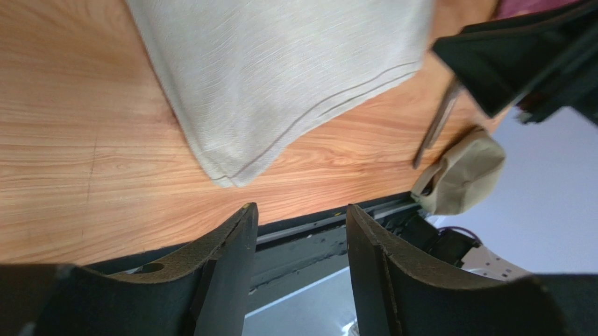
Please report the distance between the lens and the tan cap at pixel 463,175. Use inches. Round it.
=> 22
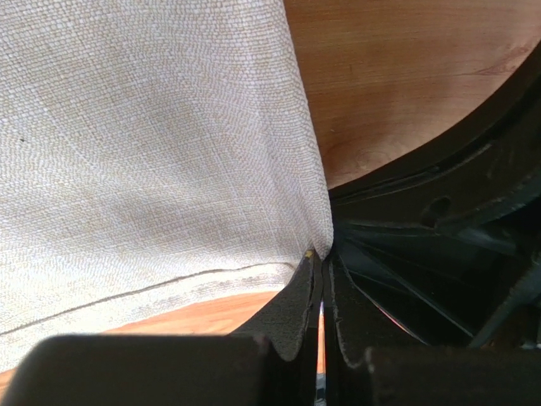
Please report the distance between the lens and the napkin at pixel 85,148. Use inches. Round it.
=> 5
